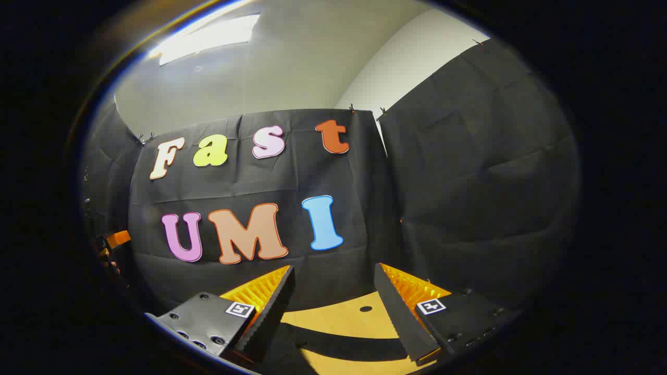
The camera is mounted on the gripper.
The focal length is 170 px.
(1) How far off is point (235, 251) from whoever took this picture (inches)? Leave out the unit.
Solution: 31.2
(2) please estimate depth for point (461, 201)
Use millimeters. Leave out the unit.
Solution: 759
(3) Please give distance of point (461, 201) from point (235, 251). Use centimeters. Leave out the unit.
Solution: 129.2
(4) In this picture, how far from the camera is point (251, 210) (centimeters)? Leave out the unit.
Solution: 87.1
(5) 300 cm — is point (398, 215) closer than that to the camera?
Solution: Yes.
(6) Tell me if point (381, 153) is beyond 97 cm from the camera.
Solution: Yes.
